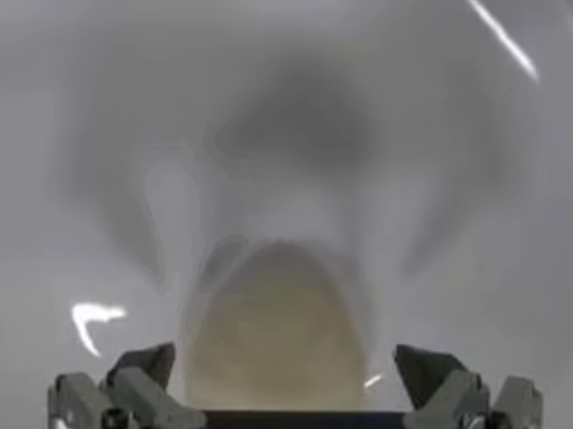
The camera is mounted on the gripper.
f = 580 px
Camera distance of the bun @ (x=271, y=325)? It's roughly 26.7 cm from the lens.
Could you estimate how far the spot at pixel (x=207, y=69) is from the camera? It's about 25.6 cm away.
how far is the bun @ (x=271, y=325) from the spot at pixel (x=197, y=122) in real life About 9.9 cm.
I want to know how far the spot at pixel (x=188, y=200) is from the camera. Its depth is about 26.0 cm.
